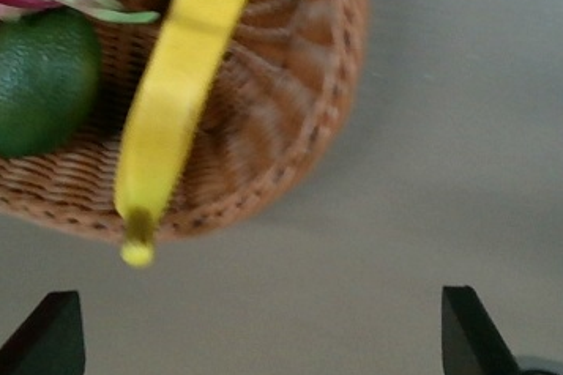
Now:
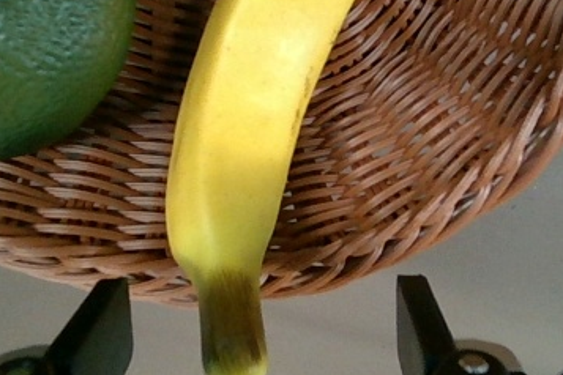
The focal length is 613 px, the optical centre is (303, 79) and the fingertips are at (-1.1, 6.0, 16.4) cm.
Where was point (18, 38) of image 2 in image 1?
[35, 88]
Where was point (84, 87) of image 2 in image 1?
[69, 114]
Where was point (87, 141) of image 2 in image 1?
[76, 151]
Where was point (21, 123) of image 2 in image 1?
[36, 133]
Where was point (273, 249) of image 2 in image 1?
[175, 208]
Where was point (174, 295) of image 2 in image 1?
[117, 235]
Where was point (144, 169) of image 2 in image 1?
[107, 167]
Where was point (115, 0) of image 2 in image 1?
[85, 68]
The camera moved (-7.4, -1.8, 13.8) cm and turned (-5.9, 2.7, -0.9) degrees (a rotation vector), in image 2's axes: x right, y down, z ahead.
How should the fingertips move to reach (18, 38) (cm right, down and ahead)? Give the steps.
In image 1: (35, 88)
Lens distortion: small, but the shift is too small to rely on once the turn is undone
Depth ≈ 14.7 cm
Right of the camera = (x − centre x) × depth ÷ focal length = (18 − 303) × 14.7 ÷ 613 = -6.8 cm
Down from the camera = (y − centre y) × depth ÷ focal length = (38 − 79) × 14.7 ÷ 613 = -1.0 cm
Offset = (right, down, depth) − fingertips = (-6.8, -1.0, 14.7) − (-1.1, 6.0, 16.4) = (-5.7, -7.0, -1.7) cm
Between the fingers? no
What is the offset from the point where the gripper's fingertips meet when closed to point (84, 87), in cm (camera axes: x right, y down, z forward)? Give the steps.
In image 1: (69, 114)
Lens distortion: small
Corrected for the turn = (69, 114) rotated by (5.9, -2.7, 0.9) degrees = (35, 47)
Shift in x = 35 − 84 = -49 px
Pixels from centre = 35 − 303 = -268 px
Depth = (focal length × move right − pixels from centre × move ahead) ÷ shift = (613 × (-7.4) − (-268) × 13.8) ÷ (-49) = (-4536.2 − (-3698.4)) ÷ (-49) = -837.8 ÷ (-49) = 17.1 cm
Right of the camera = (x − centre x) × depth ÷ focal length = (84 − 303) × 17.1 ÷ 613 = -6.1 cm
Down from the camera = (y − centre y) × depth ÷ focal length = (87 − 79) × 17.1 ÷ 613 = 0.2 cm
Offset = (right, down, depth) − fingertips = (-6.1, 0.2, 17.1) − (-1.1, 6.0, 16.4) = (-5.0, -5.8, 0.7) cm
Between the fingers? no
